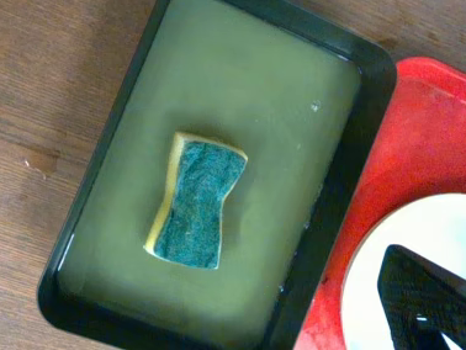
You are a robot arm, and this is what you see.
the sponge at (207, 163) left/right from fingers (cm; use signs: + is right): 1.6
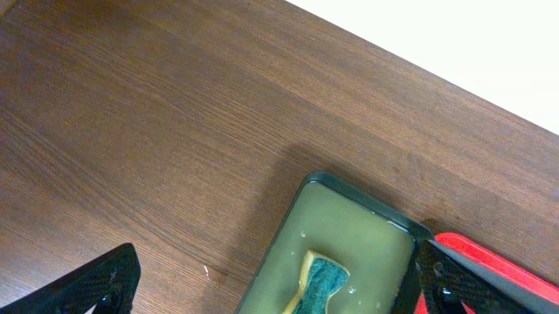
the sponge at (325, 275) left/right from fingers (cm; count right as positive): 5.4
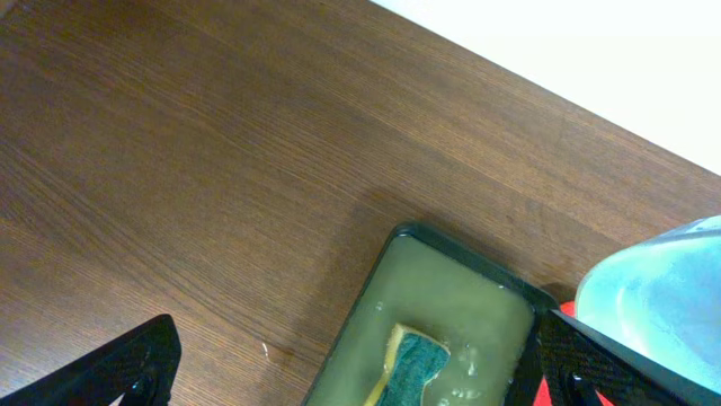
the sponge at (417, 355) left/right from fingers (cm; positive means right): 5.2
